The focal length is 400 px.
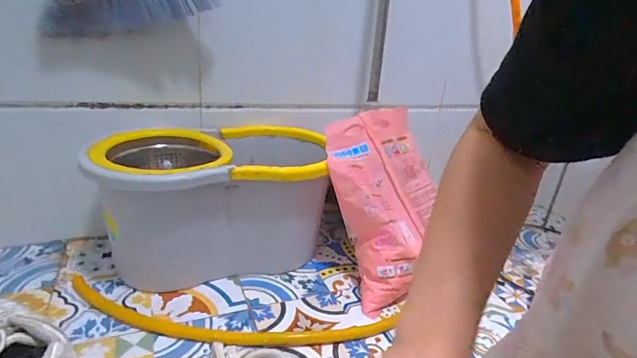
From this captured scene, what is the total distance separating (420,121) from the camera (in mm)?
993

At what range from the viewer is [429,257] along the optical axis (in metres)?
0.320

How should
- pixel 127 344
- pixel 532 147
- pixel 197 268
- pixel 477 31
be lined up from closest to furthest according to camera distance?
pixel 532 147 → pixel 127 344 → pixel 197 268 → pixel 477 31

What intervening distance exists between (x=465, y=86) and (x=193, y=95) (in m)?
0.668

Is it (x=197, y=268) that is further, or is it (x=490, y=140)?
(x=197, y=268)

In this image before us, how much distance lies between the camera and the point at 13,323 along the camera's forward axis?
1.531 ft

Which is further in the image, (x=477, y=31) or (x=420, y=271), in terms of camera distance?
(x=477, y=31)

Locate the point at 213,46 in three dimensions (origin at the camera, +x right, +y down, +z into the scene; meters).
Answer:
(-0.200, -0.252, 0.751)

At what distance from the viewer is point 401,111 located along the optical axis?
81.7 centimetres

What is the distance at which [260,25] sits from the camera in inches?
30.95

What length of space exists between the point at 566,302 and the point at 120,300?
0.628m

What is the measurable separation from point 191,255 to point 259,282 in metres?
0.133

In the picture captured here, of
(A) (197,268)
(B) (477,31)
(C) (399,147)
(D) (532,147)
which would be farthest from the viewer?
(B) (477,31)

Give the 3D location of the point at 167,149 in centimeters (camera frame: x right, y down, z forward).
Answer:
(-28.8, -5.7, 75.4)

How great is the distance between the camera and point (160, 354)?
56.0 centimetres

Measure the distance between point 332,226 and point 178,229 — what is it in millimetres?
393

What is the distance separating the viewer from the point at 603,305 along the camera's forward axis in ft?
0.907

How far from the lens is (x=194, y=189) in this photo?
0.597m

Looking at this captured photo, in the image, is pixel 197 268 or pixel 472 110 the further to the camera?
pixel 472 110

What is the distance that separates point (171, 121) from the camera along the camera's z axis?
0.763 m

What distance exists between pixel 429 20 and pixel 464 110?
0.256 metres

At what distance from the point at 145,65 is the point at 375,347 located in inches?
24.38

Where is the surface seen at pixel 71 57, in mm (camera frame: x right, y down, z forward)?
(-414, -204, 662)
